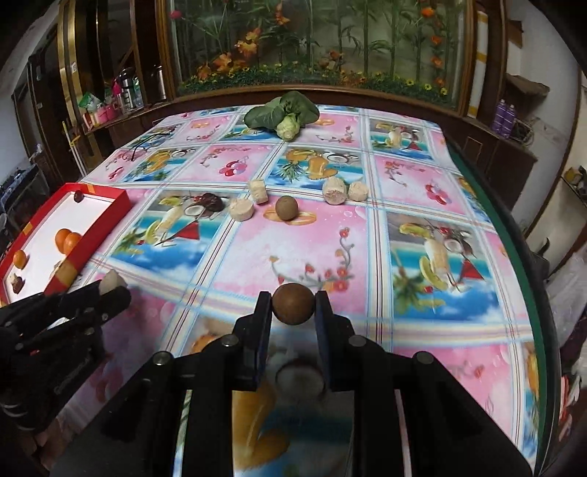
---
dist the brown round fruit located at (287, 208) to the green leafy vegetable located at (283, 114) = 23.4cm
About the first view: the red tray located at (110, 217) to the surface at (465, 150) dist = 151.6cm
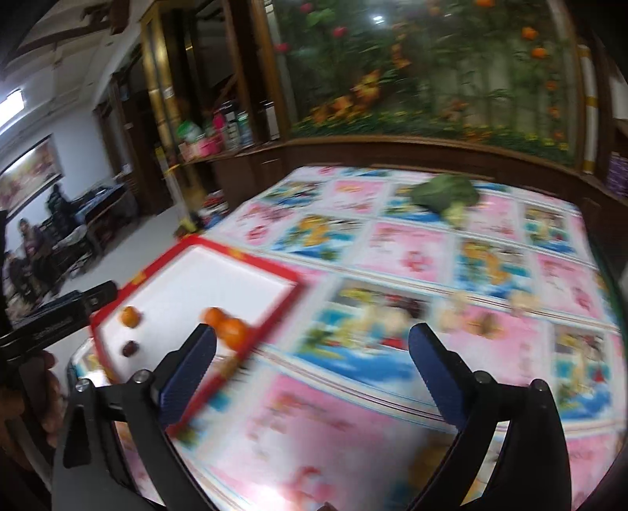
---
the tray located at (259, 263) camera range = 32.8cm
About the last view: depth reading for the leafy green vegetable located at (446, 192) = 35.1cm
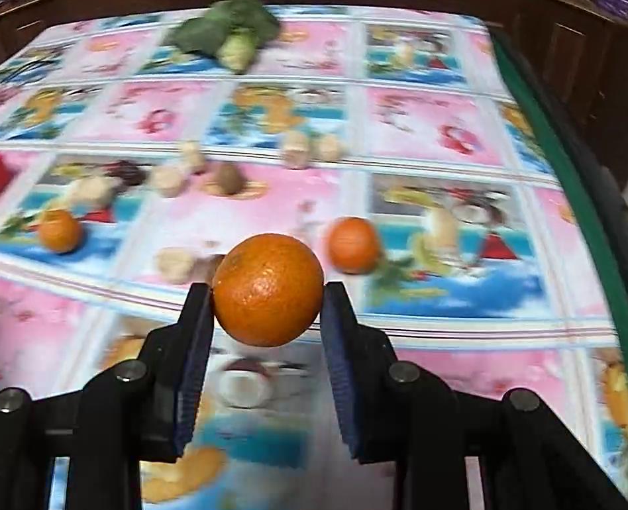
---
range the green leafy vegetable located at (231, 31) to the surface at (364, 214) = 28.8cm
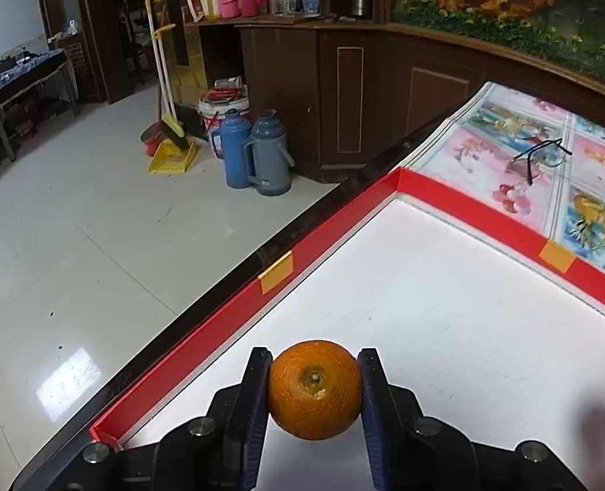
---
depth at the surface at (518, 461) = 5.9cm
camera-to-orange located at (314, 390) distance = 9.6cm
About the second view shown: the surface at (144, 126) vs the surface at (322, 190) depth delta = 210.7cm
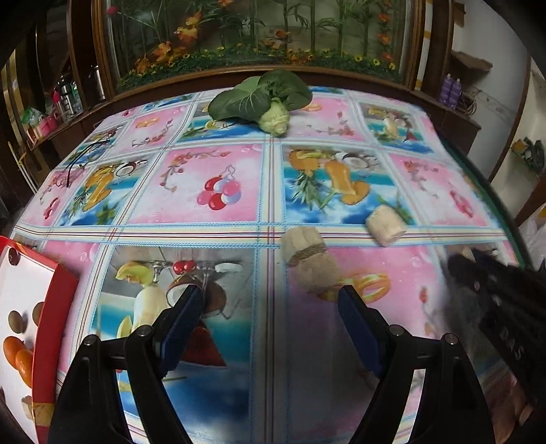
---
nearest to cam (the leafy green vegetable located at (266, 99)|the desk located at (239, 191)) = the desk
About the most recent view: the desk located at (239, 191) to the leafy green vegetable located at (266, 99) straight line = 13.7cm
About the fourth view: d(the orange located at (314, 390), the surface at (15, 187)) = 288.8cm
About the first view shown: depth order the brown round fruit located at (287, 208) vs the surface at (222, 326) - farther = the brown round fruit located at (287, 208)
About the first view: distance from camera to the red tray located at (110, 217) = 22.0cm
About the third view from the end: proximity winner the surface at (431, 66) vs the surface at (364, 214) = the surface at (364, 214)
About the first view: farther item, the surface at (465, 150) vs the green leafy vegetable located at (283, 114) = the surface at (465, 150)
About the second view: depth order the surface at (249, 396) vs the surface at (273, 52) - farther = the surface at (273, 52)
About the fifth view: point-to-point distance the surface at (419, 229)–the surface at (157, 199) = 24.7cm
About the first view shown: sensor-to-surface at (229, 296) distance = 16.7cm
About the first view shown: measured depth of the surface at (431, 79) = 82.3cm
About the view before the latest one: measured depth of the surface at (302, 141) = 154.7cm
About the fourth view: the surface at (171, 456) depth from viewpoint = 6.4cm
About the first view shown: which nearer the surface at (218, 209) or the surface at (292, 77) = the surface at (218, 209)
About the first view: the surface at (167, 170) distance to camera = 32.3cm
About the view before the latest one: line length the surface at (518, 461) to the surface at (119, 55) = 383.3cm
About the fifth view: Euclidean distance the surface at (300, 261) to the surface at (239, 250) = 4.6cm
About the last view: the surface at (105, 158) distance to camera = 24.9cm
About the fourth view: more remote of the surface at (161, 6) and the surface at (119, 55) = the surface at (119, 55)
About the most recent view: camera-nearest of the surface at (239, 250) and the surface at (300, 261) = the surface at (300, 261)
